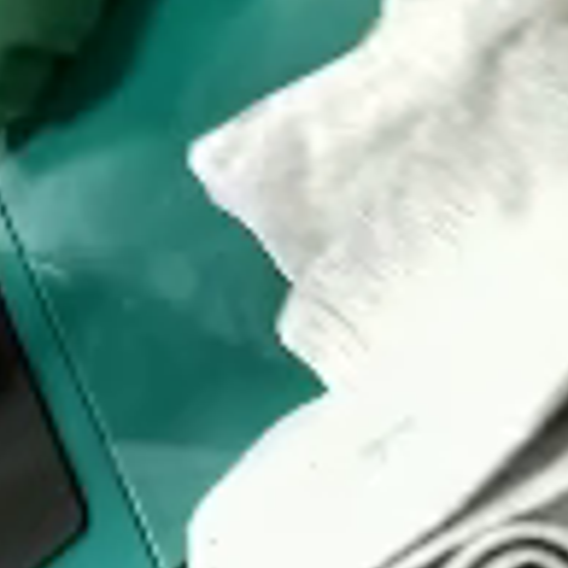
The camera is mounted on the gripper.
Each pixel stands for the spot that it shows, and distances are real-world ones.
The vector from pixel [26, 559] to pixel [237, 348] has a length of 0.132 m.
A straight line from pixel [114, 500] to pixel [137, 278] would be 0.088 m long.
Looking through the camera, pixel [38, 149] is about 0.579 m away.
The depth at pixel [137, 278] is 0.528 m.
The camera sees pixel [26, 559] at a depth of 0.533 m.
